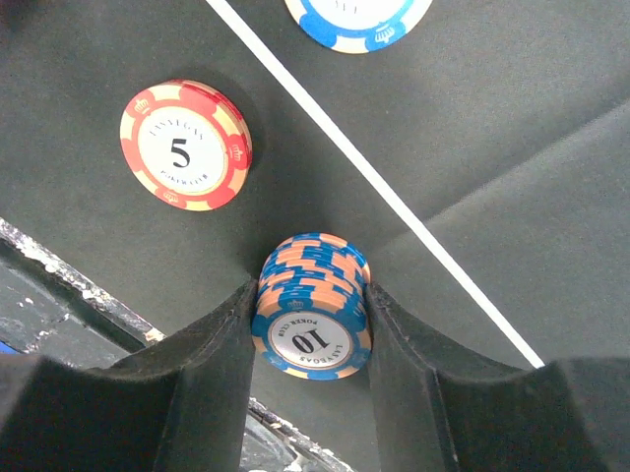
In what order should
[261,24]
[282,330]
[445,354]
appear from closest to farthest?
1. [445,354]
2. [261,24]
3. [282,330]

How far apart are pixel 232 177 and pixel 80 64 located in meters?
0.059

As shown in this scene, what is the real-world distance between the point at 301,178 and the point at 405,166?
3.4cm

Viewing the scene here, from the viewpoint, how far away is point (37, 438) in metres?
0.036

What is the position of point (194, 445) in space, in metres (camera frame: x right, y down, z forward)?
(-0.022, 0.038, 0.070)

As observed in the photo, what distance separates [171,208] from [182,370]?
0.091 m

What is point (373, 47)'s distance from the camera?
102mm

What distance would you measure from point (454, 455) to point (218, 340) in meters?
0.054

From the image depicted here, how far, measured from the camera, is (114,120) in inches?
5.03

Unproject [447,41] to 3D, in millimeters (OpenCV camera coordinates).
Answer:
(35, -52, 101)

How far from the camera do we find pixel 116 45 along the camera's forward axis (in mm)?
114

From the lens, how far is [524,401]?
0.140 feet

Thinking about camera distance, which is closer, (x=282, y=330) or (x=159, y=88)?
(x=159, y=88)

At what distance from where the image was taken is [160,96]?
0.107 metres

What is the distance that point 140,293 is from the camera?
175mm

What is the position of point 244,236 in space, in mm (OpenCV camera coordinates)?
(-27, -1, 148)

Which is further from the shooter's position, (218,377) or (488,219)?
(488,219)

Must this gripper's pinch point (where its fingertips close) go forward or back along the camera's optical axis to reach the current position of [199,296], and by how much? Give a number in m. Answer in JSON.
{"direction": "forward", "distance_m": 0.021}

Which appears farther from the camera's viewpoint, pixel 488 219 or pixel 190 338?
pixel 488 219

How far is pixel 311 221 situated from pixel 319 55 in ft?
0.181

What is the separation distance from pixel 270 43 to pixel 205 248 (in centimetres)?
8.1

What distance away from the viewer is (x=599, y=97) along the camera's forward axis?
0.103 m

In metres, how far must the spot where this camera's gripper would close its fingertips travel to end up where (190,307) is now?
0.062

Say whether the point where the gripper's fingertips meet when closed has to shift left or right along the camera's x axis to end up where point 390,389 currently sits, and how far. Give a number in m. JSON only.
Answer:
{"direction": "right", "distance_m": 0.021}

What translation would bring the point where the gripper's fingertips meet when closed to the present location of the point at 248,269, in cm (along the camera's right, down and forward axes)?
(-2.6, -0.8, 0.8)

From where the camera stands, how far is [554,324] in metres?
0.150

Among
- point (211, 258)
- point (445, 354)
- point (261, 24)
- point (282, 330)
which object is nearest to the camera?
point (445, 354)
